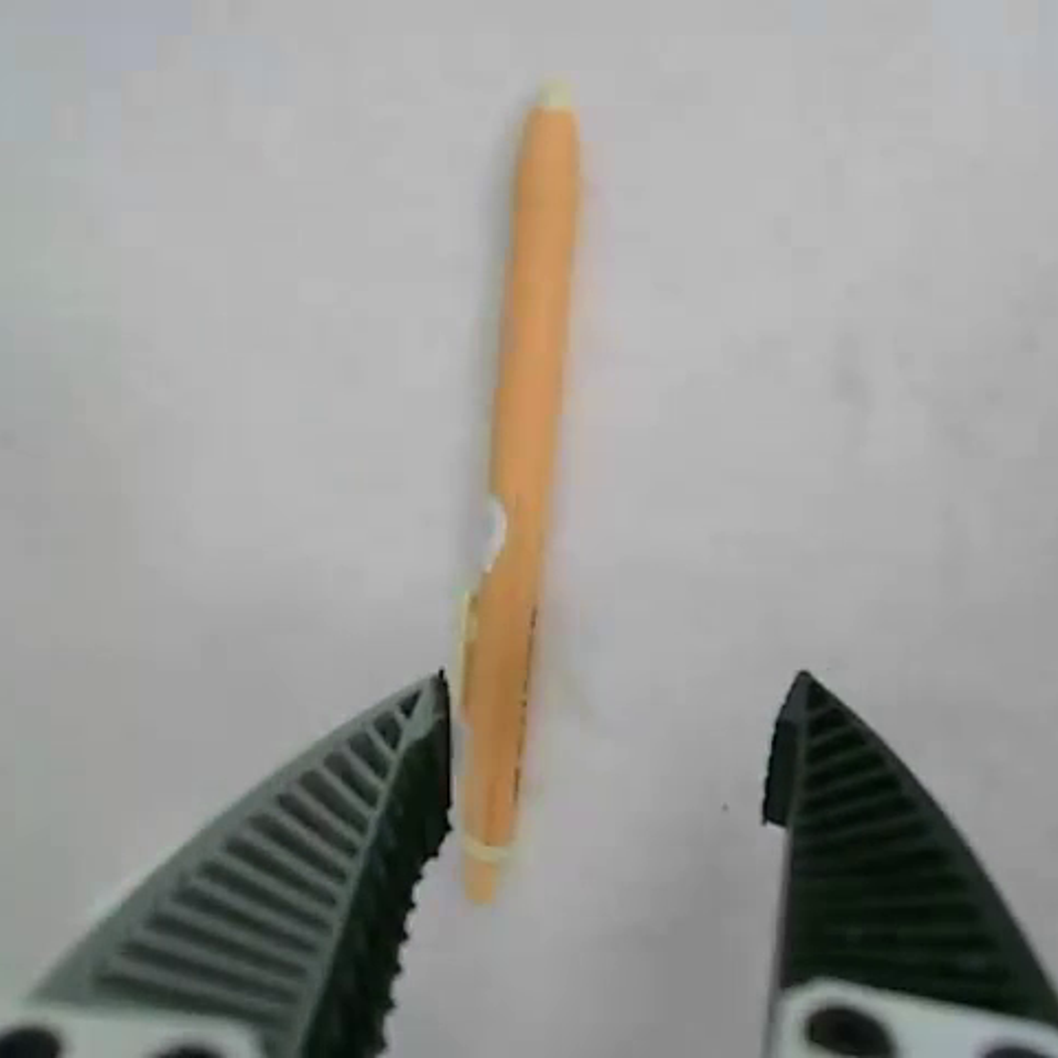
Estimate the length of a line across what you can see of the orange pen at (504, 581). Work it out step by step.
Real size ≈ 15.1 cm
Edge pixels: (470, 897), (558, 91)
Size in the image = √((558 - 470)² + (897 - 91)²) = 811 px
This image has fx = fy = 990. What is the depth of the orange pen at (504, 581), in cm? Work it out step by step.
Distance from the camera = focal length × real size / size in the image = 990 × 15.1 / 811 = 18.4 cm
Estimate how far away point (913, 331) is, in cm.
16.4
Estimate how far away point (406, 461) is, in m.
0.188
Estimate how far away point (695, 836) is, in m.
0.186
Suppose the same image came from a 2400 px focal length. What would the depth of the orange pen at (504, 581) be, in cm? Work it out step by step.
Distance from the camera = focal length × real size / size in the image = 2400 × 15.1 / 811 = 44.7 cm
